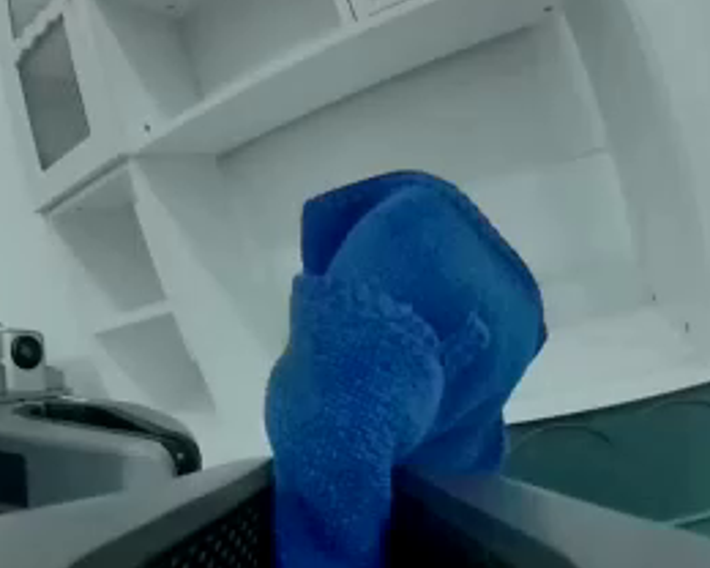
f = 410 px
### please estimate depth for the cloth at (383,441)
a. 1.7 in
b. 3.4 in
b

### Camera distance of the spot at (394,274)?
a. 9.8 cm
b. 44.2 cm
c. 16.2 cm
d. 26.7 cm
a

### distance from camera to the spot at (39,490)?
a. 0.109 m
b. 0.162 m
a

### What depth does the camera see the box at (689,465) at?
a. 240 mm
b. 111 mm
a

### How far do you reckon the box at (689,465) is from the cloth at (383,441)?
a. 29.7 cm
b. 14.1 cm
a

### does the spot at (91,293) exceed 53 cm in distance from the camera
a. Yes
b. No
a

